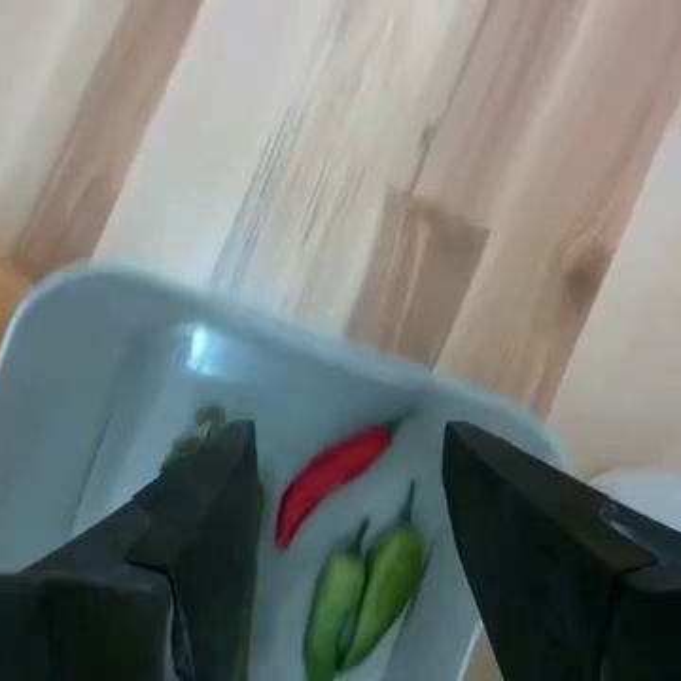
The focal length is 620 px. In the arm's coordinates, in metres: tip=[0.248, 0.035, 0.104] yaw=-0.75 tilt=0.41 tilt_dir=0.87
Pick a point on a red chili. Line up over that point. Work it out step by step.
Red chili: pixel (349, 456)
Where the gripper would land: (330, 419)
Error right in the image ~ 0.006 m
Error up in the image ~ -0.012 m
Image right, in the arm's axes = (cos(yaw), sin(yaw)) = (cos(-0.75), sin(-0.75)) = (0.732, -0.682)
Image up, in the arm's axes = (-sin(yaw), cos(yaw)) = (0.682, 0.732)
Move = error right * image right + error up * image up = 0.006 * (0.732, -0.682) + (-0.012) * (0.682, 0.732) = (-0.004, -0.013) m
New position = tip + move = (0.248, 0.035) + (-0.004, -0.013) = (0.244, 0.022) m
Distance to move = sqrt((-0.004)**2 + (-0.013)**2) = 0.014 m
Already lined up (within 0.02 m)? 0.014 < 0.02, so yes
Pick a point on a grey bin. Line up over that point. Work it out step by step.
Grey bin: pixel (129, 350)
Where the gripper would land: (330, 419)
Error right in the image ~ -0.071 m
Error up in the image ~ 0.025 m
Image right, in the arm's axes = (cos(yaw), sin(yaw)) = (cos(-0.75), sin(-0.75)) = (0.732, -0.682)
Image up, in the arm's axes = (-sin(yaw), cos(yaw)) = (0.682, 0.732)
Move = error right * image right + error up * image up = -0.071 * (0.732, -0.682) + 0.025 * (0.682, 0.732) = (-0.035, 0.067) m
New position = tip + move = (0.248, 0.035) + (-0.035, 0.067) = (0.213, 0.102) m
Distance to move = sqrt((-0.035)**2 + 0.067**2) = 0.076 m
Already lined up (within 0.02 m)? 0.076 >= 0.02, so no
